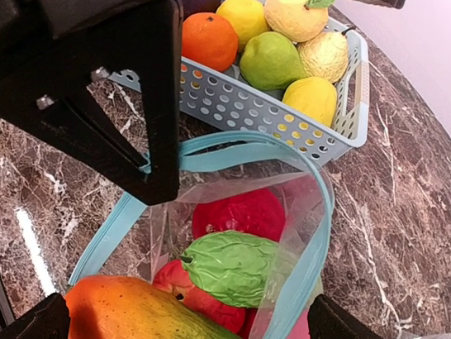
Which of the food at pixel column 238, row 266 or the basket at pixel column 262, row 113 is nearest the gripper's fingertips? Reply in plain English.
That would be the food.
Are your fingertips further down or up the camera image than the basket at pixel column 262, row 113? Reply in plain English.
The fingertips are further down in the camera image.
